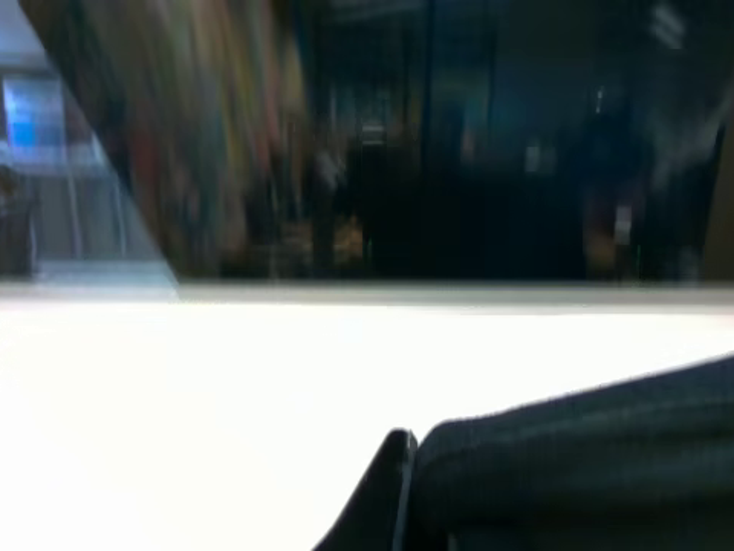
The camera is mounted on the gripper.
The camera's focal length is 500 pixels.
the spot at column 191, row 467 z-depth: 16.4in.
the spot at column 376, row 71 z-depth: 17.1in.
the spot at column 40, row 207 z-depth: 18.2in.
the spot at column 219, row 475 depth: 16.4in.
